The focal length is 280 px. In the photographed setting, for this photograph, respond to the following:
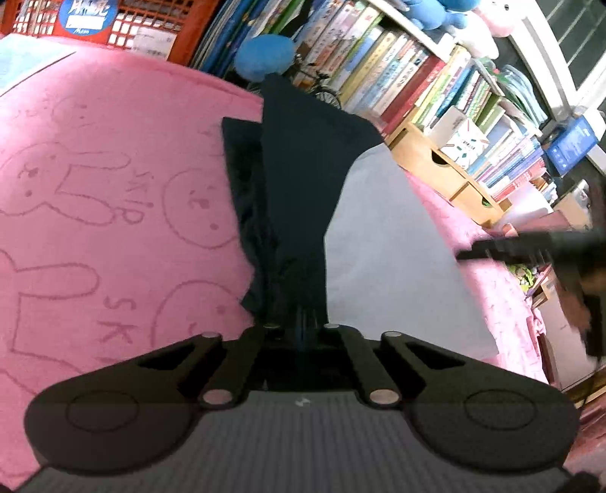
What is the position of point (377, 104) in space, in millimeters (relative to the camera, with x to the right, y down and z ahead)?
(118, -236, 423)

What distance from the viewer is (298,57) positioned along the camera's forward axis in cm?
32.9

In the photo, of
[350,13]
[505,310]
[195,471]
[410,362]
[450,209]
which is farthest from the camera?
[450,209]

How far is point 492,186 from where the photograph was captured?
0.595 metres

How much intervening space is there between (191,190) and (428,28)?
43.1cm

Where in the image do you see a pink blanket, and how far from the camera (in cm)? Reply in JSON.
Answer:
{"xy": [113, 197], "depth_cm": 13.8}

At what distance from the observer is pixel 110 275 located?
11.4 centimetres

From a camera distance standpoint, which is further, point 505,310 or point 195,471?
point 505,310

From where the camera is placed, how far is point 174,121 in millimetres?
212

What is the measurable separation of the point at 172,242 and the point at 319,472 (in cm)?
14.0

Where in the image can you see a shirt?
(386, 247)

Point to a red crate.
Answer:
(152, 22)

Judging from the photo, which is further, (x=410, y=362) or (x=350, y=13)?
(x=350, y=13)

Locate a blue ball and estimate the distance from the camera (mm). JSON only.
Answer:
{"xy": [264, 54], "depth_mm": 263}

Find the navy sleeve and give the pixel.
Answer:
(287, 189)

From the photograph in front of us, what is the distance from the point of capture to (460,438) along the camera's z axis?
4.1 centimetres

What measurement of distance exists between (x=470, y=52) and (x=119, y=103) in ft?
1.853

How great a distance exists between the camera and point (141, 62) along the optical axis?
0.790ft

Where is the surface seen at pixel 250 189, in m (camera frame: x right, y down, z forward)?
(-0.039, -0.039, 0.190)

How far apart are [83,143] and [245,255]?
144 mm

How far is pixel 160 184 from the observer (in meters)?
0.165

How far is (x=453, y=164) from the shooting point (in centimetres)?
49.8
